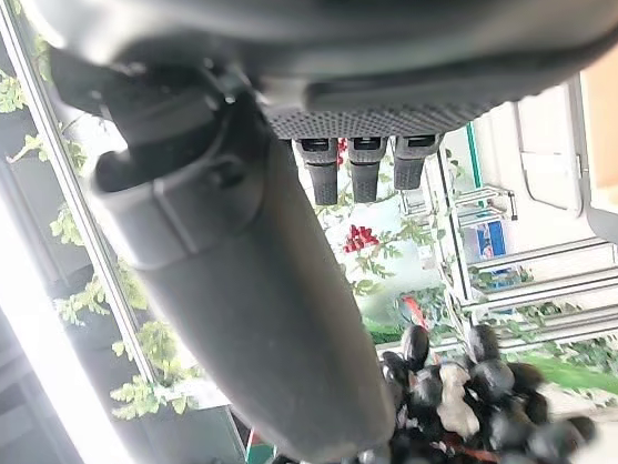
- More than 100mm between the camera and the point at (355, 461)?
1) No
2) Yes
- 2) Yes
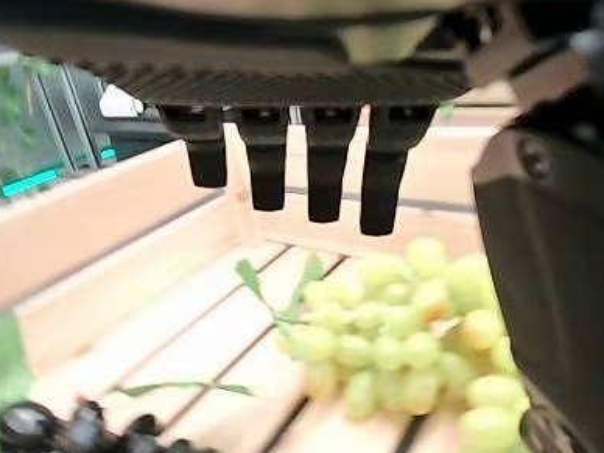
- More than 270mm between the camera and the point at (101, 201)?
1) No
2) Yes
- 2) Yes
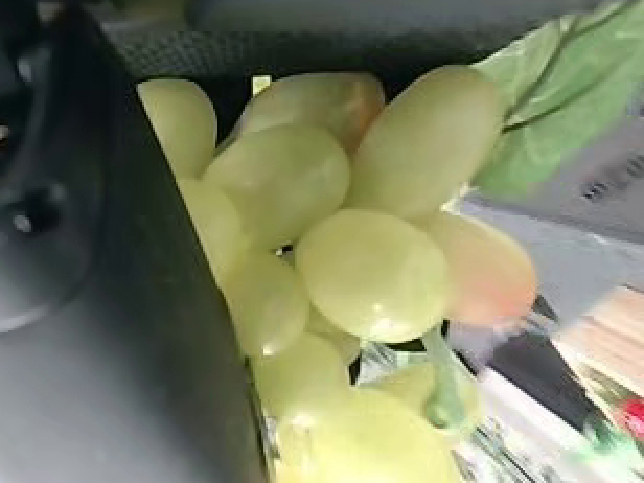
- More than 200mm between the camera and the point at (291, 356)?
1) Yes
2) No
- 2) No
